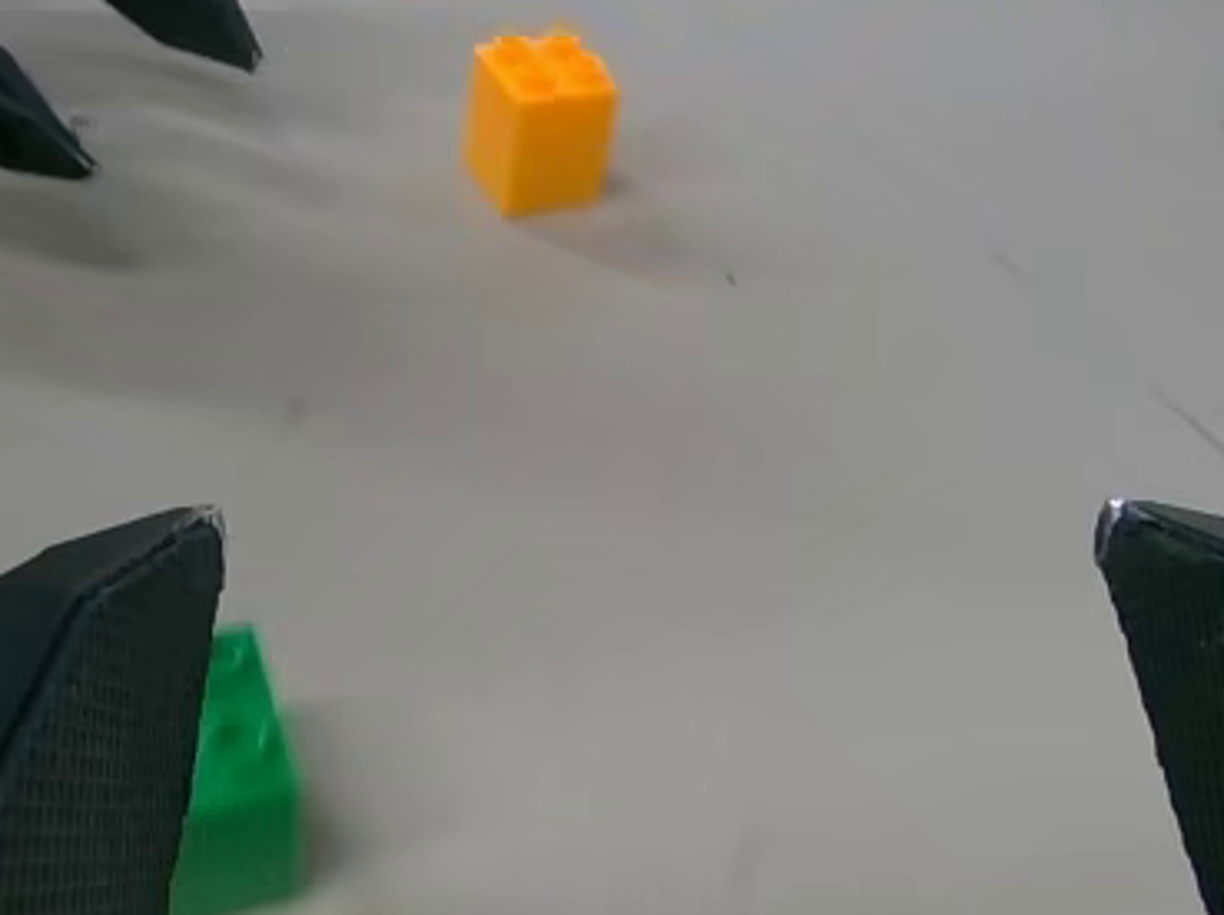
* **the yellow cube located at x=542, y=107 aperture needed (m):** 0.039
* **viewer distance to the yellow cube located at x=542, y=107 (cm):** 34.6
